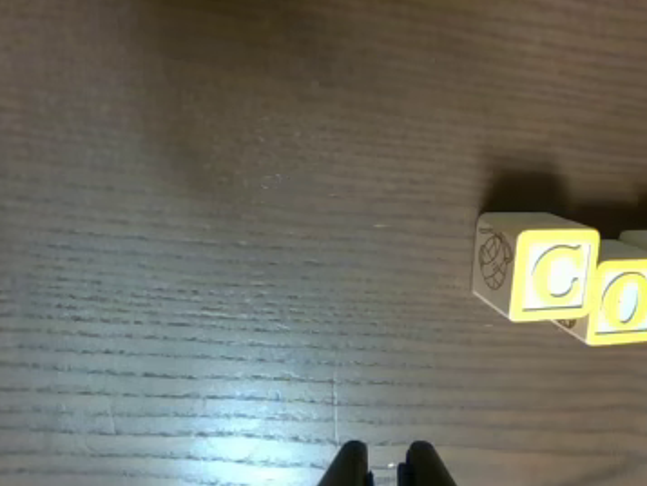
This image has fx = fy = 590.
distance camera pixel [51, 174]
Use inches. In camera coordinates, pixel [51, 174] has a depth of 7.1 in.
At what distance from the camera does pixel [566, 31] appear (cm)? The depth of pixel [566, 31] is 19.6 cm.
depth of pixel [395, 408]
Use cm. Pixel [395, 408] has a depth from the camera of 21.6 cm.
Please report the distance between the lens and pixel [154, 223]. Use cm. Looking through the camera, pixel [154, 223] is about 18.7 cm away.
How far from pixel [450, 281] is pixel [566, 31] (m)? From pixel [566, 31] to pixel [450, 281] it is 0.095 m.
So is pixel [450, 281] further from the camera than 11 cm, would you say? Yes.
